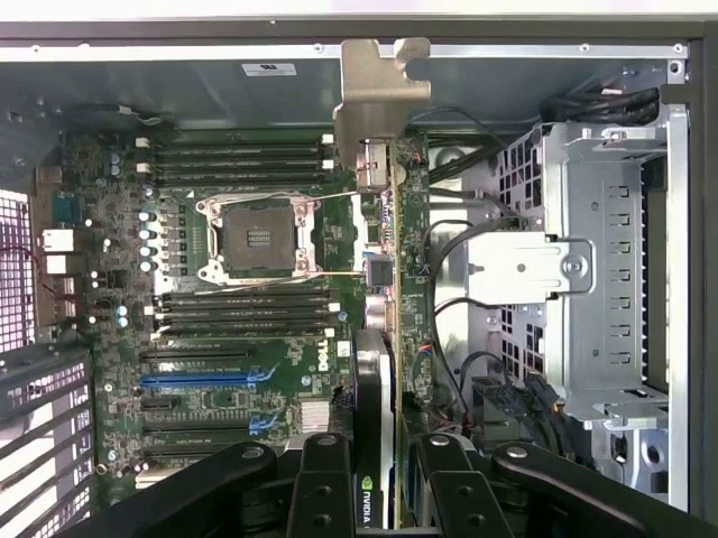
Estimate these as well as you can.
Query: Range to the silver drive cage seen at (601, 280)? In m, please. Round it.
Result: 0.30m from the camera.
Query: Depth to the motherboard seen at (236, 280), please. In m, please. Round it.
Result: Somewhere near 0.37m.
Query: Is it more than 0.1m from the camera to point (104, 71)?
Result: yes
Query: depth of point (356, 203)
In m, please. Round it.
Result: Looks like 0.37m.
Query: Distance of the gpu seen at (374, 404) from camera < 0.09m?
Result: no
